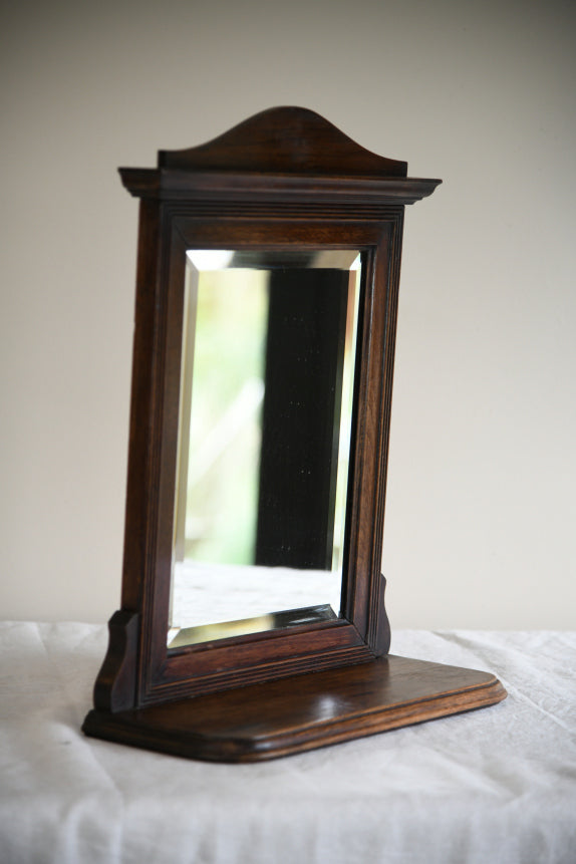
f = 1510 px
**In three-dimensional space, how far apart are the curved pediment near [285, 150] and the oak mirror frame near [314, 654] in meters? Leave out the unit.**
0.42

**Estimate the distance from the camera to the curved pediment. In meters, please. Leave out the unit.**
1.20

**Does the surface at [54, 409] or the wooden base plinth sit farther from the camera?**
surface at [54, 409]

**What's the z-distance of the mirror glass from the camera in meters? Leave out the unit.**
1.23

**Can you tell how far the oak mirror frame is from the camera in meters? Leave out the unit.**
1.27

